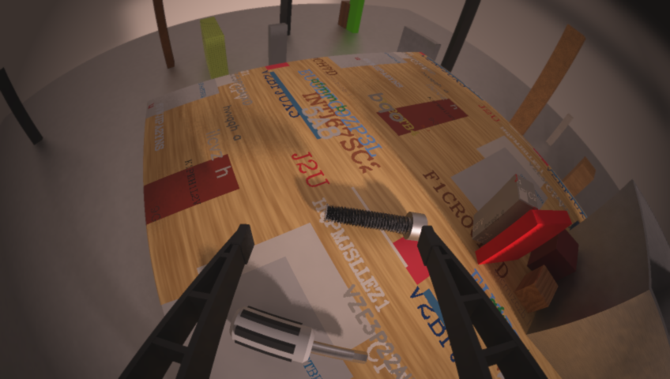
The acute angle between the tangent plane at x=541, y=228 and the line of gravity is 2 deg.
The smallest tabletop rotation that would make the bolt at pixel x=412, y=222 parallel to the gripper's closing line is 6 deg.
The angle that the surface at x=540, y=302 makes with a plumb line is 1 deg.
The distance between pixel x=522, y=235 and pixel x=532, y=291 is 3 inches.
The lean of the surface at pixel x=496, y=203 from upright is 0 deg.
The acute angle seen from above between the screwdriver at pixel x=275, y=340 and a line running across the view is 13 deg.
